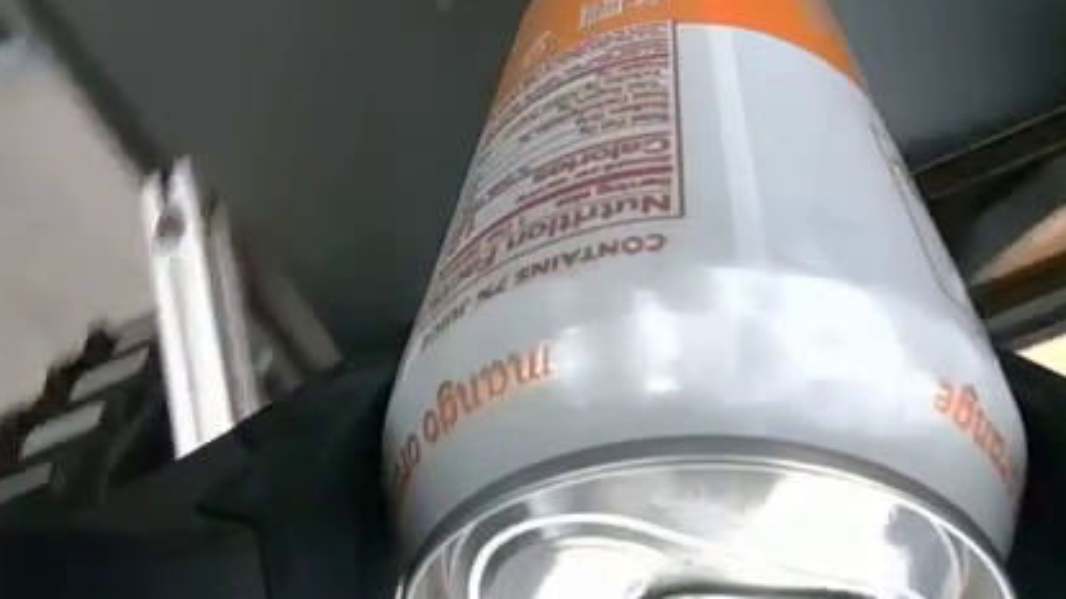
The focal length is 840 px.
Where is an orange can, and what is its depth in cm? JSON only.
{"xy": [666, 206], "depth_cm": 7.8}
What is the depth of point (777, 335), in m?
0.07
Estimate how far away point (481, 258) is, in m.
0.08
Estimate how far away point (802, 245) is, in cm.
7.5
